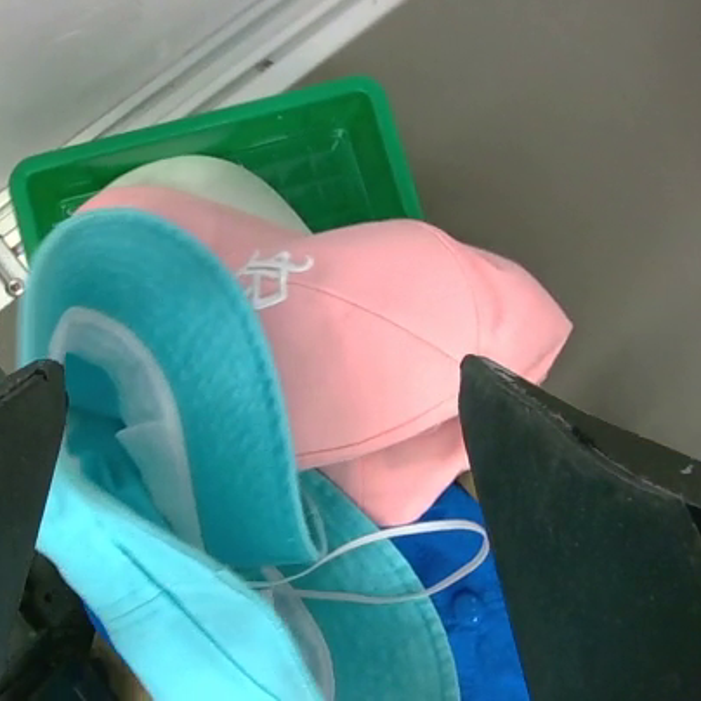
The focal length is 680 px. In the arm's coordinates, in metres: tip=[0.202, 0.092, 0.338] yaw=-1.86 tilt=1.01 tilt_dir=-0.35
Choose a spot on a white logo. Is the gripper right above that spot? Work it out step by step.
White logo: at (268, 275)
Where the gripper would land: (235, 375)
Error right in the image ~ 0.017 m
Error up in the image ~ 0.047 m
Image right, in the arm's axes = (cos(yaw), sin(yaw)) = (cos(-1.86), sin(-1.86)) = (-0.285, -0.958)
Image up, in the arm's axes = (-sin(yaw), cos(yaw)) = (0.958, -0.285)
Move = error right * image right + error up * image up = 0.017 * (-0.285, -0.958) + 0.047 * (0.958, -0.285) = (0.040, -0.030) m
New position = tip + move = (0.202, 0.092) + (0.040, -0.030) = (0.242, 0.062) m
Distance to move = sqrt(0.040**2 + (-0.030)**2) = 0.050 m
Lined up (within 0.02 m)? 0.050 >= 0.02, so no
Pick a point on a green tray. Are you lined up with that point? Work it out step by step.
Green tray: at (321, 144)
Where the gripper would land: (235, 375)
Error right in the image ~ 0.071 m
Error up in the image ~ 0.167 m
Image right, in the arm's axes = (cos(yaw), sin(yaw)) = (cos(-1.86), sin(-1.86)) = (-0.285, -0.958)
Image up, in the arm's axes = (-sin(yaw), cos(yaw)) = (0.958, -0.285)
Move = error right * image right + error up * image up = 0.071 * (-0.285, -0.958) + 0.167 * (0.958, -0.285) = (0.140, -0.116) m
New position = tip + move = (0.202, 0.092) + (0.140, -0.116) = (0.342, -0.024) m
Distance to move = sqrt(0.140**2 + (-0.116)**2) = 0.182 m
Lined up (within 0.02 m)? 0.182 >= 0.02, so no
